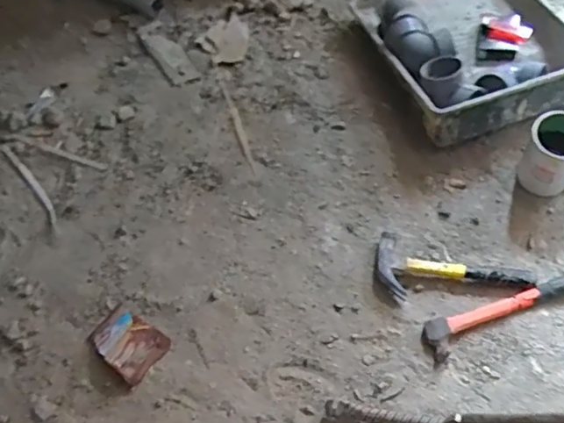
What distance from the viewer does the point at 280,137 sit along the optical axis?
99.5 centimetres

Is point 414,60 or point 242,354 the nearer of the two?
point 242,354

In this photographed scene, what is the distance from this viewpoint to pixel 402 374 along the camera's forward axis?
74.4cm

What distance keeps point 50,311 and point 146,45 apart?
50.8 cm

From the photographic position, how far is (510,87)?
877 mm

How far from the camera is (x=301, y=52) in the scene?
1.082 meters

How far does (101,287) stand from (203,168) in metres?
0.243

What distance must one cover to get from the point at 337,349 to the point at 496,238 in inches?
11.42

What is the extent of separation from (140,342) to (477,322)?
0.457 m

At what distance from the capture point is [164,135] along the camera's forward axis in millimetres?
1009

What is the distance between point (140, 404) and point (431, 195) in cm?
51.0

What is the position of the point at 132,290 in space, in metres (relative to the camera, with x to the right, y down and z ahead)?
(-0.210, 0.117, 0.868)

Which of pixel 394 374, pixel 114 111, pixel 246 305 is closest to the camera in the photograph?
pixel 394 374

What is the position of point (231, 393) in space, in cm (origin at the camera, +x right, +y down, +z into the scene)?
(-6.5, 23.9, 75.4)

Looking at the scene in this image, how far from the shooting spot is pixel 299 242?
2.888ft

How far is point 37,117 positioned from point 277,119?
1.280ft

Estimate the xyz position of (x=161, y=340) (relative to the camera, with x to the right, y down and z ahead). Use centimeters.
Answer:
(-16.1, 17.9, 81.4)

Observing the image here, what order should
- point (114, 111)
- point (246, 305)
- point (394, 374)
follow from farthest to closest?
point (114, 111), point (246, 305), point (394, 374)

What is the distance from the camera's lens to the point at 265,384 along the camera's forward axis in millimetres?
756

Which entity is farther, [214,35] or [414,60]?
[214,35]

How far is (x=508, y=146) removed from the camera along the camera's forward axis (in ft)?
2.995

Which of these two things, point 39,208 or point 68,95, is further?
point 68,95

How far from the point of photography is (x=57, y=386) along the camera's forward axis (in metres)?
0.804
